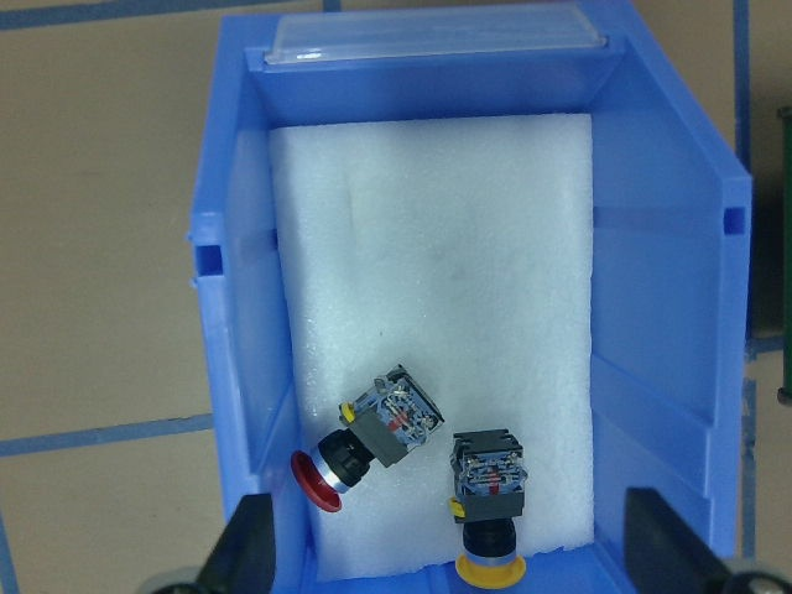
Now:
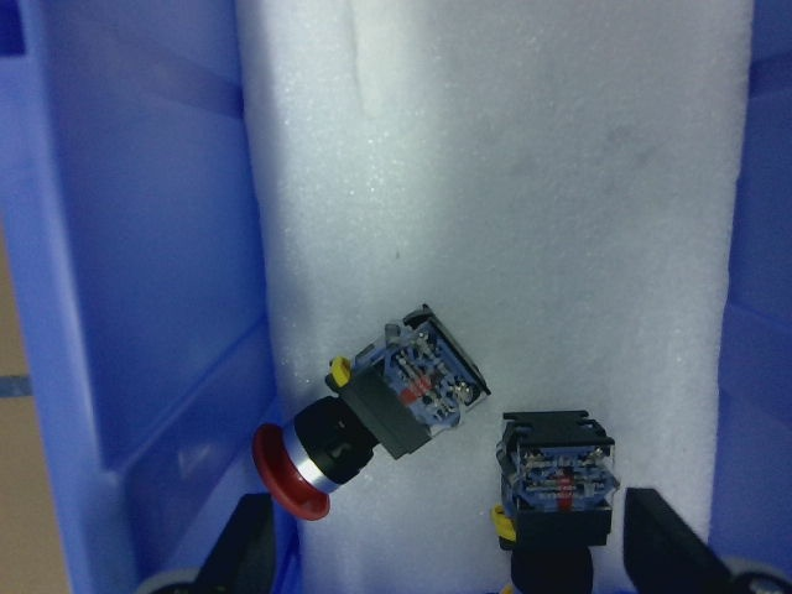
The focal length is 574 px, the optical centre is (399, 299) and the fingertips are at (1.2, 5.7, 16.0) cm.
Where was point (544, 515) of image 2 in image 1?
[481, 498]
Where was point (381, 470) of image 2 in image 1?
[373, 479]
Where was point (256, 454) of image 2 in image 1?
[295, 470]
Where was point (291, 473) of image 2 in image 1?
[319, 480]
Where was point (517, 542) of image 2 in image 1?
[466, 517]
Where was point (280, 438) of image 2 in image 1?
[310, 458]
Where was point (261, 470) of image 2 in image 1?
[299, 479]
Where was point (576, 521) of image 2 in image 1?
[502, 501]
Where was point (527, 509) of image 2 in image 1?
[471, 494]
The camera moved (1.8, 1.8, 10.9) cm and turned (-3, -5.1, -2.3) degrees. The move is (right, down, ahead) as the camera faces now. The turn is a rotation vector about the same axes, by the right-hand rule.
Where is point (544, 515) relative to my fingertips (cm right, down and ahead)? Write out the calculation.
Match in image 1: (481, 498)
Lens distortion: small
Without the rotation = (481, 498) rotated by (3, 5.1, 2.3) degrees = (525, 472)
Shift in y = 472 - 515 = -43 px
Pixels from centre = 472 - 299 = 173 px
Depth = (focal length × move down - pixels from centre × move ahead) / shift = (574 × 1.8 - 173 × 10.9) / (-43) = (1033.2 - 1885.7) / (-43) = -852.5 / (-43) = 19.8 cm
Right of the camera = (x - centre x) × depth / focal length = (544 - 399) × 19.8 / 574 = 5.0 cm
Down from the camera = (y - centre y) × depth / focal length = (515 - 299) × 19.8 / 574 = 7.5 cm
Offset = (right, down, depth) - fingertips = (5.0, 7.5, 19.8) - (1.2, 5.7, 16.0) = (3.8, 1.8, 3.8) cm
Would closing now pinch that exact spot? no
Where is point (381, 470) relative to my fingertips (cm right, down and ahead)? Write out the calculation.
Match in image 1: (373, 479)
Lens distortion: small
Without the rotation = (373, 479) rotated by (3, 5.1, 2.3) degrees = (418, 446)
Shift in x = 418 - 381 = 37 px
Pixels from centre = 418 - 399 = 19 px
Depth = (focal length × move right - pixels from centre × move ahead) / shift = (574 × 1.8 - 19 × 10.9) / 37 = (1033.2 - 207.1) / 37 = 826.1 / 37 = 22.3 cm
Right of the camera = (x - centre x) × depth / focal length = (381 - 399) × 22.3 / 574 = -0.7 cm
Down from the camera = (y - centre y) × depth / focal length = (470 - 299) × 22.3 / 574 = 6.6 cm
Offset = (right, down, depth) - fingertips = (-0.7, 6.6, 22.3) - (1.2, 5.7, 16.0) = (-1.9, 0.9, 6.3) cm
Would closing now pinch that exact spot? no
